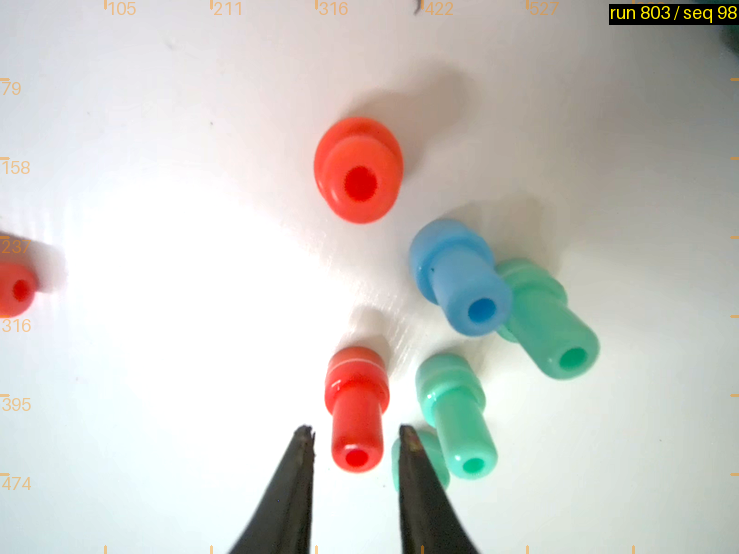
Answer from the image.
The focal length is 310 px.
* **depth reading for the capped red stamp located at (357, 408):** 10.4 centimetres
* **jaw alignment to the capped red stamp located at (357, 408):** left 0.0 centimetres, up 0.3 centimetres
